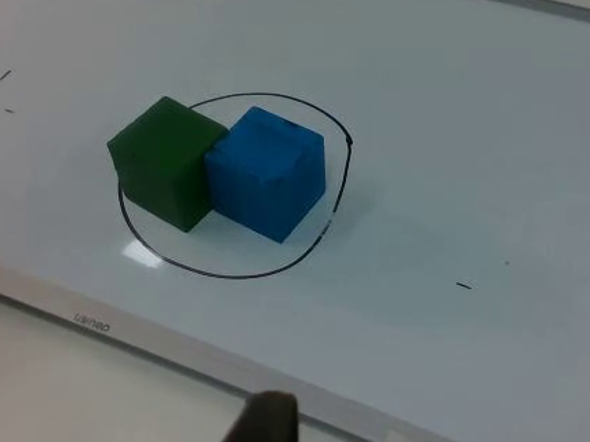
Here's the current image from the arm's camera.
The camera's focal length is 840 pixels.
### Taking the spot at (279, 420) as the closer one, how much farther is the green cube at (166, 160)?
Compared with the spot at (279, 420), the green cube at (166, 160) is farther from the lens by 36.3 cm.

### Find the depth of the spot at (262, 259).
Looking through the camera, the spot at (262, 259) is about 48.1 cm away.

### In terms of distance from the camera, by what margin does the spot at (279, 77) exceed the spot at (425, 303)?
Measured from the camera, the spot at (279, 77) sits behind the spot at (425, 303) by 13.2 cm.

